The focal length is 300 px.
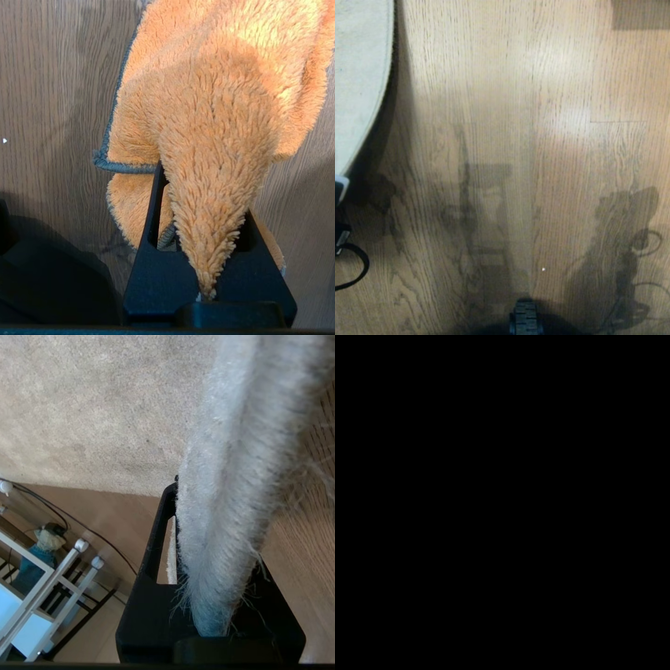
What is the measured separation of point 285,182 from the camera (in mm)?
471

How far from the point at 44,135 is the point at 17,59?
11.6 centimetres

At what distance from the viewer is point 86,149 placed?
1.554 feet

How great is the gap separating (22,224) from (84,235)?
0.118m

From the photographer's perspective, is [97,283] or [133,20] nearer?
[133,20]

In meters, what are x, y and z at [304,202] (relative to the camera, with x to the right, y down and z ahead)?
(0.225, 0.057, 0.483)

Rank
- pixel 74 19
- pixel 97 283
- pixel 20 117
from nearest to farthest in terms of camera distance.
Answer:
pixel 74 19 → pixel 20 117 → pixel 97 283

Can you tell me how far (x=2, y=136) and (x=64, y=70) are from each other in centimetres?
15.9

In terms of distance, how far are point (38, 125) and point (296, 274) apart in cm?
52.3

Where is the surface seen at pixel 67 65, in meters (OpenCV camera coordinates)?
(-0.141, -0.143, 0.413)

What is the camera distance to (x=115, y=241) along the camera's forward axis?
21.56 inches

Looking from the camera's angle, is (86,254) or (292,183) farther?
(86,254)

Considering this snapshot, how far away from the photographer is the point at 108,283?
22.37 inches

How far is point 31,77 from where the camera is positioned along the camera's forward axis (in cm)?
42.6

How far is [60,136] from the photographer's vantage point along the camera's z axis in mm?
464

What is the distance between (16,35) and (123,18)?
0.500ft

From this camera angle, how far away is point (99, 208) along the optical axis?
1.712ft

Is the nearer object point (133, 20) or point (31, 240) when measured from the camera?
point (133, 20)

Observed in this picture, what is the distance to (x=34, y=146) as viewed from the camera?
0.476 metres

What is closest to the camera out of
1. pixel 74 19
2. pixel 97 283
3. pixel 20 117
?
pixel 74 19

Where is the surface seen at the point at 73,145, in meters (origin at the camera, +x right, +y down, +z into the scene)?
(-0.151, -0.036, 0.471)

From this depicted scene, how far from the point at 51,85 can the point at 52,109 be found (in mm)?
36

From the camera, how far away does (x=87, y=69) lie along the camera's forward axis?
0.413m
